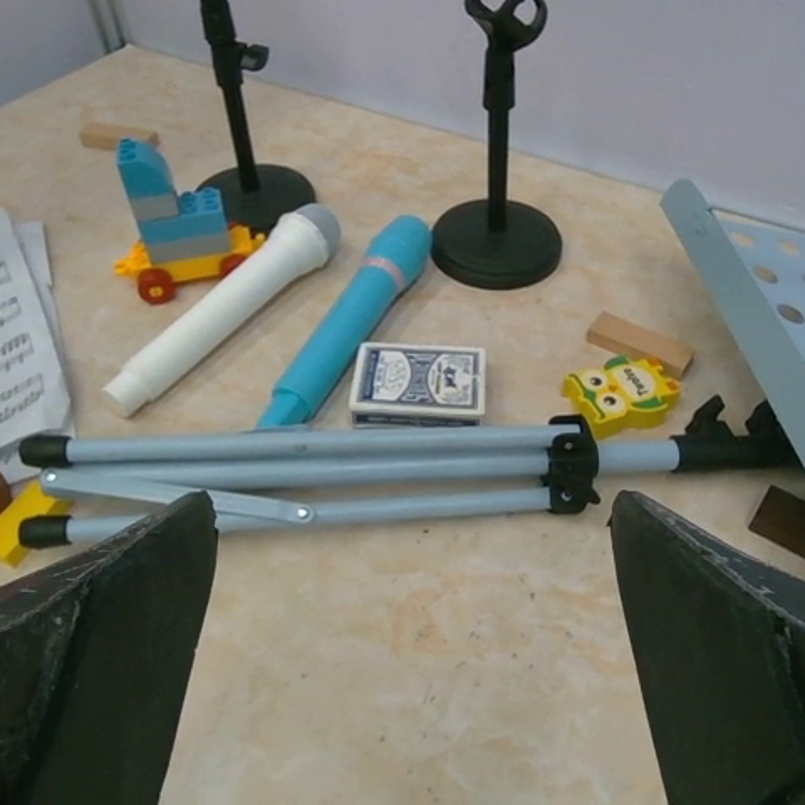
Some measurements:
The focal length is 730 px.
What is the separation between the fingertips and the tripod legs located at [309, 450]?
275mm
